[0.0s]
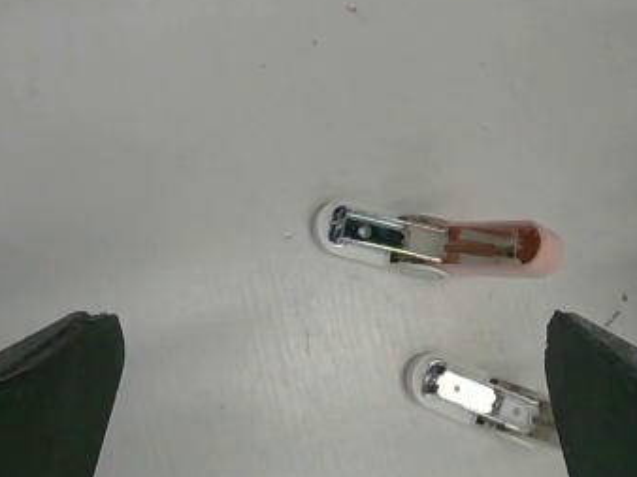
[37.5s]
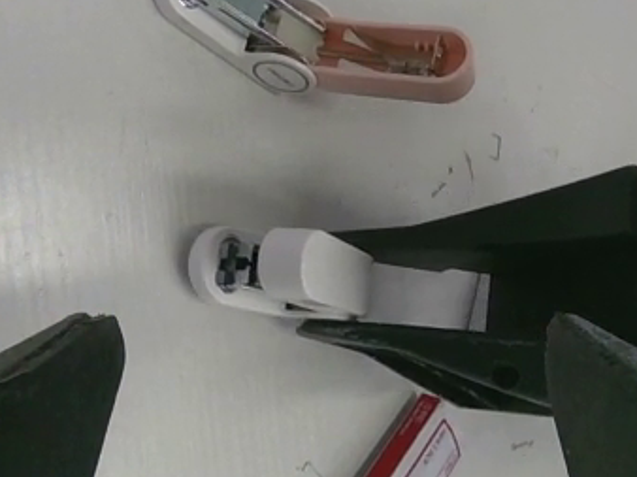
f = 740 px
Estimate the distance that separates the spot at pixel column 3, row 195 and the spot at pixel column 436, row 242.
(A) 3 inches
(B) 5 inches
(B) 5 inches

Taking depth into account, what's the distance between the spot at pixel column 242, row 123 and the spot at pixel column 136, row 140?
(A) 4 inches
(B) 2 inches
(B) 2 inches

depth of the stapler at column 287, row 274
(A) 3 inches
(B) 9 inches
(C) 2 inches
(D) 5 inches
(B) 9 inches

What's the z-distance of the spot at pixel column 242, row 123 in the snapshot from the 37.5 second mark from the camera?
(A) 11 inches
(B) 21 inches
(A) 11 inches

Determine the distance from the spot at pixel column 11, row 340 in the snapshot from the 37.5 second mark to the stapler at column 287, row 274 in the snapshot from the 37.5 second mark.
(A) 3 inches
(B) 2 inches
(A) 3 inches

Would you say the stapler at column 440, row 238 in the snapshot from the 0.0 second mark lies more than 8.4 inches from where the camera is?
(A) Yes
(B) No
(A) Yes

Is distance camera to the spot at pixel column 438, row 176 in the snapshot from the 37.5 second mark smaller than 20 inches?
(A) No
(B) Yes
(B) Yes

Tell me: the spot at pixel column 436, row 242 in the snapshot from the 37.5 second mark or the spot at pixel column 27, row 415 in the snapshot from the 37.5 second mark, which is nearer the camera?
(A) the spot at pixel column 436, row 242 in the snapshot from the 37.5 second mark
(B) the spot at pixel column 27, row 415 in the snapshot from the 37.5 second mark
(B) the spot at pixel column 27, row 415 in the snapshot from the 37.5 second mark

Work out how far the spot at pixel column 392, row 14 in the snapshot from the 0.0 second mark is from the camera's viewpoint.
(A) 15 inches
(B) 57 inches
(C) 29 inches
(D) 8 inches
(A) 15 inches

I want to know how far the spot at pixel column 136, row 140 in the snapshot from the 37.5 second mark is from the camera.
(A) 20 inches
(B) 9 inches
(B) 9 inches

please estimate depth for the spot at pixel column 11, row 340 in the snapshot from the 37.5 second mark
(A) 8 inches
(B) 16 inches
(A) 8 inches

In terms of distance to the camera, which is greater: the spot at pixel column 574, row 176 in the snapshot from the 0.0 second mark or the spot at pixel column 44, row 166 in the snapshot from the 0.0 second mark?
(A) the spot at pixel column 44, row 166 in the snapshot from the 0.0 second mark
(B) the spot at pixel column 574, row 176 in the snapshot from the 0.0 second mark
(B) the spot at pixel column 574, row 176 in the snapshot from the 0.0 second mark

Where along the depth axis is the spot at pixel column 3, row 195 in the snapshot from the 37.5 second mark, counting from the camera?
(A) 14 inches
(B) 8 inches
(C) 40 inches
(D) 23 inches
(B) 8 inches

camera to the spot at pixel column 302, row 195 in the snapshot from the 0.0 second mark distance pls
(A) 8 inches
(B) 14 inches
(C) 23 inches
(B) 14 inches

